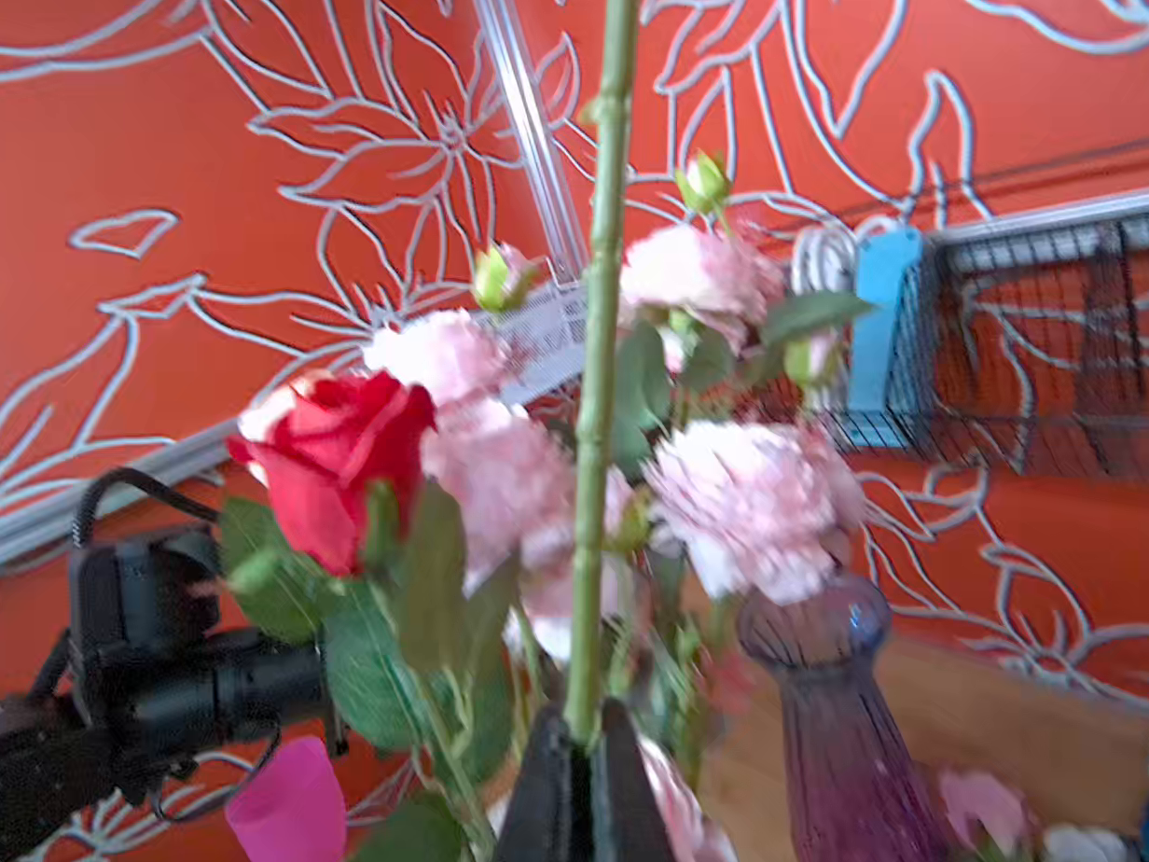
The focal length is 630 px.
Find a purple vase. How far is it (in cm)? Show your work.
Position in the image: (866, 834)
Opposite edges: (787, 776), (906, 748)
Size in pixels = sqrt((906 - 787)**2 + (776 - 748)**2) = 122 px
Real size ~ 8.2 cm
Depth = focal length * real size / size in pixels = 630 * 8.2 / 122 = 42.3 cm
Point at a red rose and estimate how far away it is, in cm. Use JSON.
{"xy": [344, 437], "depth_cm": 17.4}
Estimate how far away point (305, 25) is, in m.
0.70
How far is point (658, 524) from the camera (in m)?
0.24
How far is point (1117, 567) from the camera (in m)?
0.52
